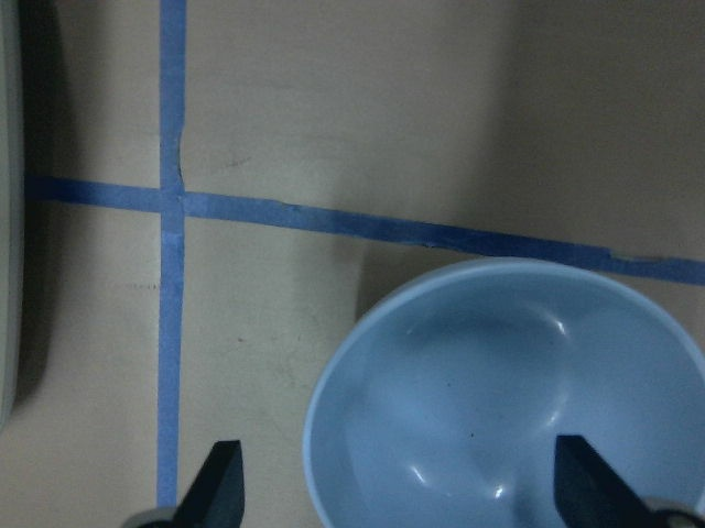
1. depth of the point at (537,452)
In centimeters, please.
21.2 centimeters
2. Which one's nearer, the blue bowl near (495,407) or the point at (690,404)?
the point at (690,404)
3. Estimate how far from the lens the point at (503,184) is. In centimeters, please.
19.6 centimeters
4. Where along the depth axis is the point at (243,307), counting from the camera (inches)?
8.6 inches
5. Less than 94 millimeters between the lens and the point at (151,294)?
no
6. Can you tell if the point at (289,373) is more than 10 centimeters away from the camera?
yes
